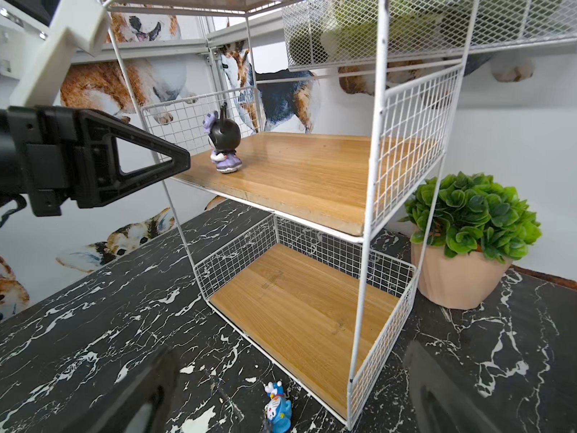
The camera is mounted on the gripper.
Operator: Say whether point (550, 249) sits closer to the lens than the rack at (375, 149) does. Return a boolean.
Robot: False
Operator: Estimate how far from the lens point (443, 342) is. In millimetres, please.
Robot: Roughly 337 mm.
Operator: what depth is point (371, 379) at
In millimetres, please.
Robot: Roughly 302 mm.
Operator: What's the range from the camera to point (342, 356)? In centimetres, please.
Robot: Roughly 33.0 cm.
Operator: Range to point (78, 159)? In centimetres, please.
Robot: Roughly 16.8 cm.
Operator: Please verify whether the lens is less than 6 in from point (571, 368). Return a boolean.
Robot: False
